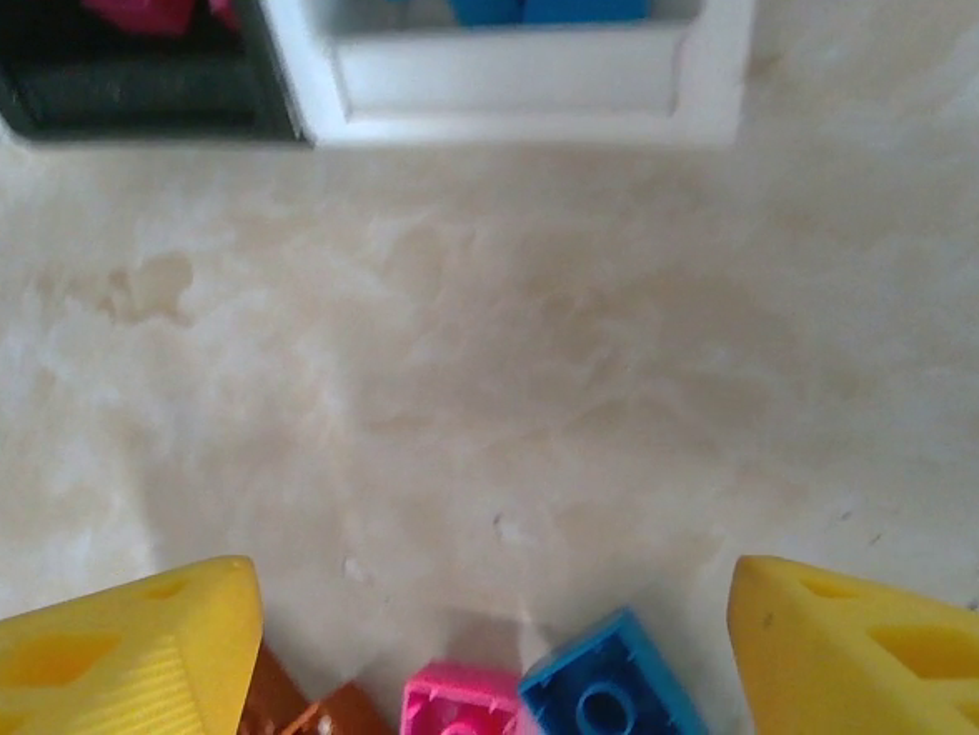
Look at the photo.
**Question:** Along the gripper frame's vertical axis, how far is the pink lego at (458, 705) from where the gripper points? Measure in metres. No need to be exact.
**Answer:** Down: 0.09 metres

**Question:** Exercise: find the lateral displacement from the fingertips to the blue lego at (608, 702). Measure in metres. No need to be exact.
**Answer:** Right: 0.03 metres

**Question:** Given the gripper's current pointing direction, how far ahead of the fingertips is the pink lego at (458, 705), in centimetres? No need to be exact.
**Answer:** 4 centimetres

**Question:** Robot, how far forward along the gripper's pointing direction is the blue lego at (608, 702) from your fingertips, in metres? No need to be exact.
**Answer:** 0.04 metres

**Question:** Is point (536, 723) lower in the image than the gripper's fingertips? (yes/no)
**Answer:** Yes

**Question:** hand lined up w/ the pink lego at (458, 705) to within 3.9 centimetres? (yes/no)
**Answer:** No

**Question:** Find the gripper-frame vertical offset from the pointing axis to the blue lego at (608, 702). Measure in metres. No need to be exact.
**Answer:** Down: 0.08 metres

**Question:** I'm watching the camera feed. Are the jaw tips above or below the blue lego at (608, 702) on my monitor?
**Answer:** Above

